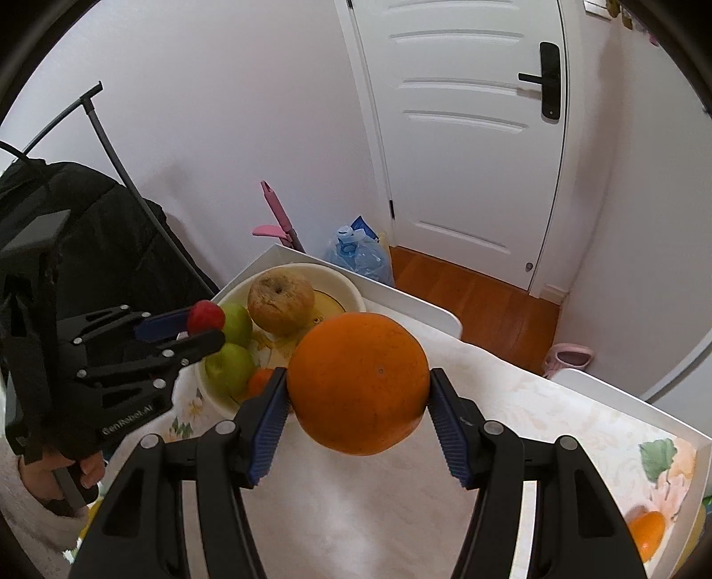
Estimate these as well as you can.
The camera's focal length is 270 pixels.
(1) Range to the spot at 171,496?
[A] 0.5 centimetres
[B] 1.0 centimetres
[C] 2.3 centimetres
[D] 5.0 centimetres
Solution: D
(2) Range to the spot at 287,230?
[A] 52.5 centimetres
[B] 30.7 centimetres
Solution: A
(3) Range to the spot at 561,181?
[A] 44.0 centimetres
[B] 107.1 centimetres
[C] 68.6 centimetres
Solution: C
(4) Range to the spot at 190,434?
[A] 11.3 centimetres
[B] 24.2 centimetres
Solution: B
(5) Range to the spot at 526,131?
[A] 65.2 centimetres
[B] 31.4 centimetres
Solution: A
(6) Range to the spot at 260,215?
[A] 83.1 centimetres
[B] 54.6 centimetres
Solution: A
